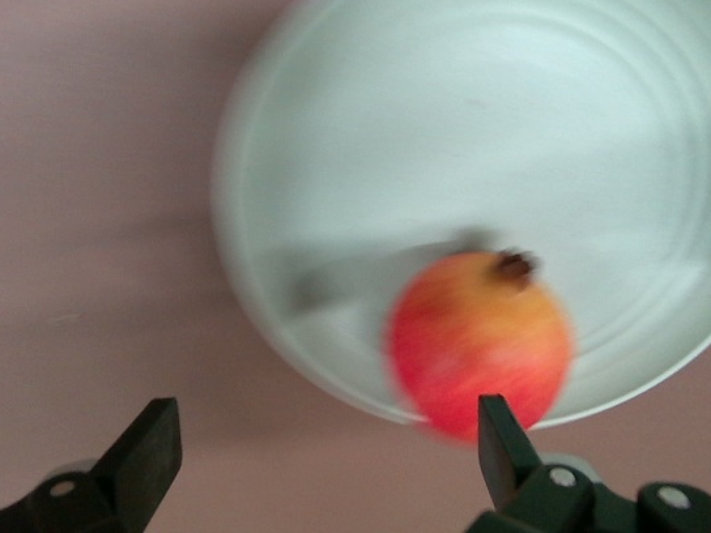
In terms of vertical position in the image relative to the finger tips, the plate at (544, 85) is further up.
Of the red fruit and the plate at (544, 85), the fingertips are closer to the red fruit.
